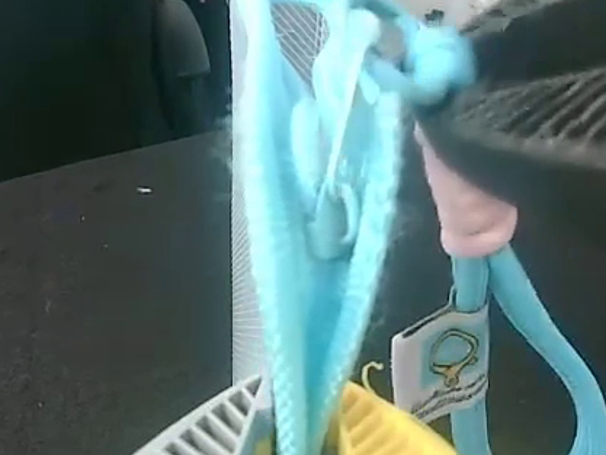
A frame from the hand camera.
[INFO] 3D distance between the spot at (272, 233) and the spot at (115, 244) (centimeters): 33
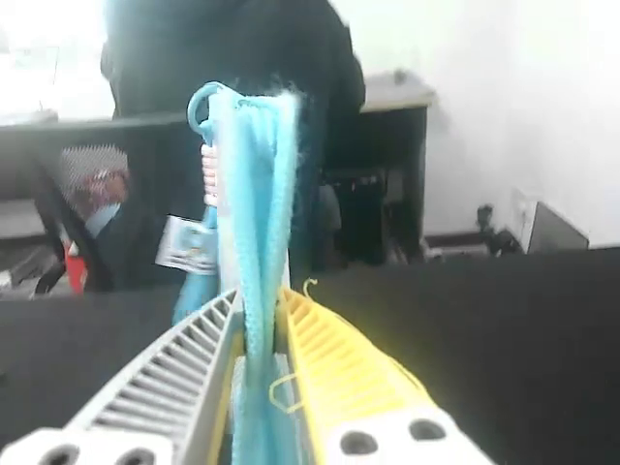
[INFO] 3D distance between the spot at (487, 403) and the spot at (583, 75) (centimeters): 95
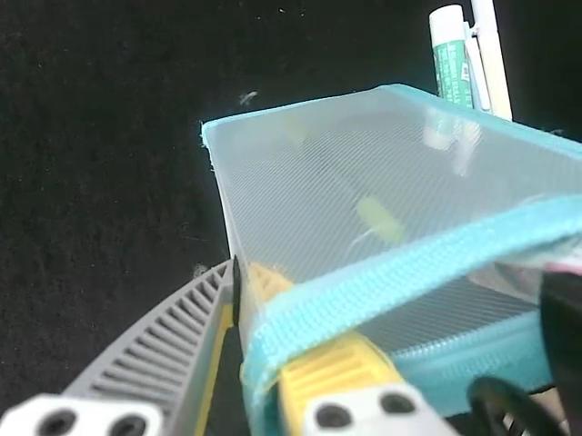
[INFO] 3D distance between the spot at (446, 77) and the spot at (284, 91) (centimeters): 10
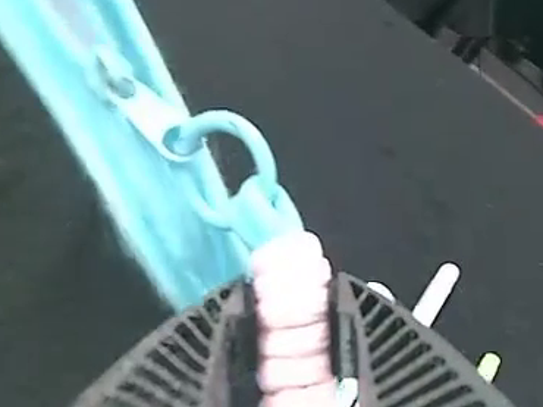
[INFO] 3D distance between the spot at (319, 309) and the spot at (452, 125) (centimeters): 34
